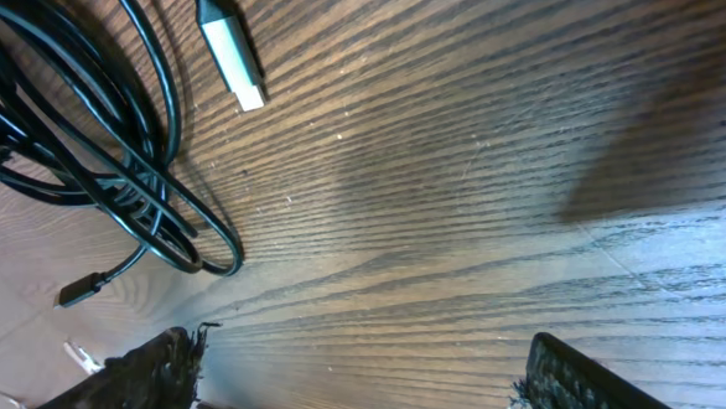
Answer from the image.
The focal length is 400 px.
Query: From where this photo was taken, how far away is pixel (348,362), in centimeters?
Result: Depth: 21.6 cm.
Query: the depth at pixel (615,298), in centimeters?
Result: I'd say 11.1 cm.
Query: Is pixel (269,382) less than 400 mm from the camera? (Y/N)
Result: Y
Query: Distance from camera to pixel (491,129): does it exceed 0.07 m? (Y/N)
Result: Y
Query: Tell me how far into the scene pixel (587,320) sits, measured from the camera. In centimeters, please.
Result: Roughly 12.0 cm.
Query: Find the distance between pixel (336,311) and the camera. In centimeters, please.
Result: About 19.1 cm from the camera.
